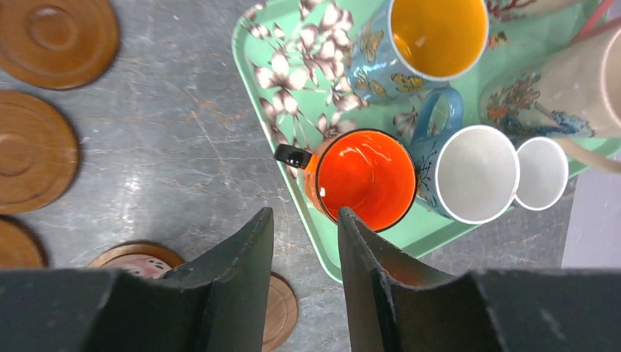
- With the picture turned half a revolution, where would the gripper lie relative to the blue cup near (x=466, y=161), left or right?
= right
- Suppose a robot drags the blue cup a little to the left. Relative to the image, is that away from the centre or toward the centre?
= toward the centre
